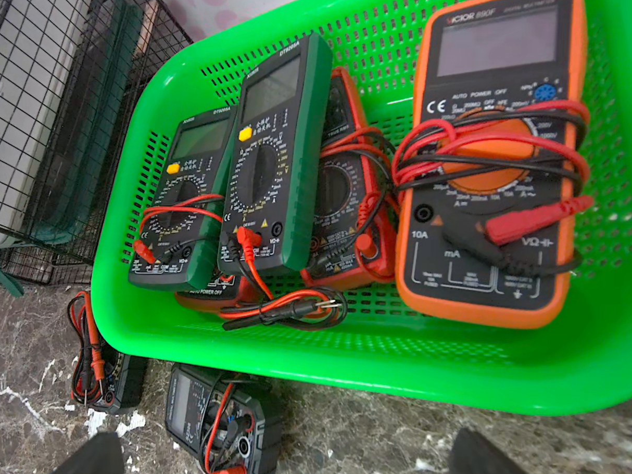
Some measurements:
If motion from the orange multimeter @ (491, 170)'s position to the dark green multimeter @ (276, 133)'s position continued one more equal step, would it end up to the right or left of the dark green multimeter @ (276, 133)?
Left
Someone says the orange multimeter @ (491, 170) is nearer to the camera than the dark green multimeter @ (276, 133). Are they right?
Yes
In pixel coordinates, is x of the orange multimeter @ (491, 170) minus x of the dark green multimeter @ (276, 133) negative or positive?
Positive
